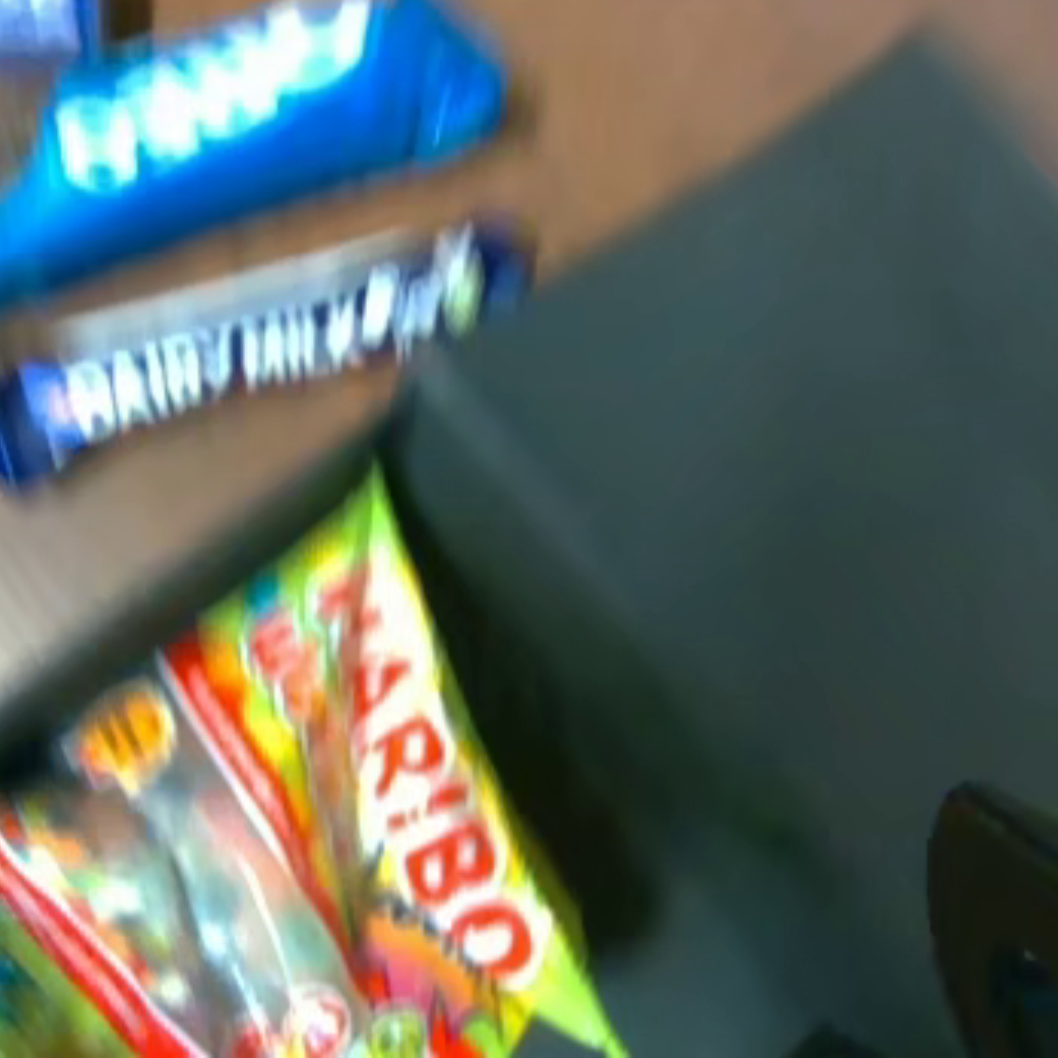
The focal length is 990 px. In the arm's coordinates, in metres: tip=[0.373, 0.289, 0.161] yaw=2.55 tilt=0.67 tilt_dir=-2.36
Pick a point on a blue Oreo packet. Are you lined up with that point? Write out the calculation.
Blue Oreo packet: at (339, 86)
Where the gripper would land if it went straight down: (335, 786)
Error right in the image ≈ -0.006 m
Error up in the image ≈ 0.176 m
Image right, in the arm's axes = (cos(yaw), sin(yaw)) = (cos(2.55), sin(2.55)) = (-0.830, 0.558)
Image up, in the arm's axes = (-sin(yaw), cos(yaw)) = (-0.558, -0.830)
Move = error right × image right + error up × image up = -0.006 × (-0.830, 0.558) + 0.176 × (-0.558, -0.830) = (-0.093, -0.149) m
Goal = tip + move = (0.373, 0.289) + (-0.093, -0.149) = (0.280, 0.140) m
Length of the move = √((-0.093)² + (-0.149)²) = 0.176 m
Lined up (within 0.02 m)? 0.176 ≥ 0.02, so no
